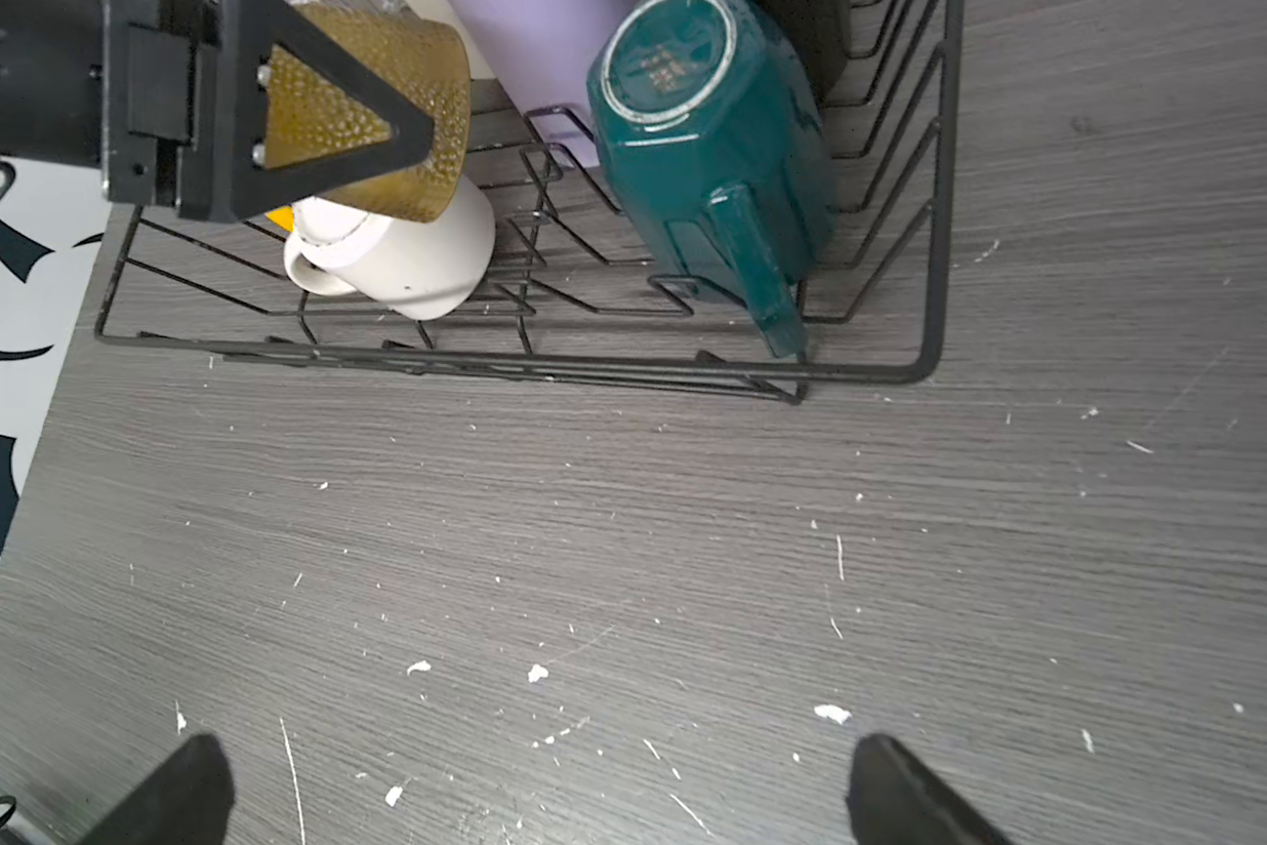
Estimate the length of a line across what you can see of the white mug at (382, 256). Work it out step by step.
Real size ≈ 12.2 cm
Edge pixels: (285, 270), (494, 241)
Size in the image = √((494 − 285)² + (270 − 241)²) = 211 px
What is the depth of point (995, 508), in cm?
26.7
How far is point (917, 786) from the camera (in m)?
0.082
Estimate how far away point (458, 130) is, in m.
0.252
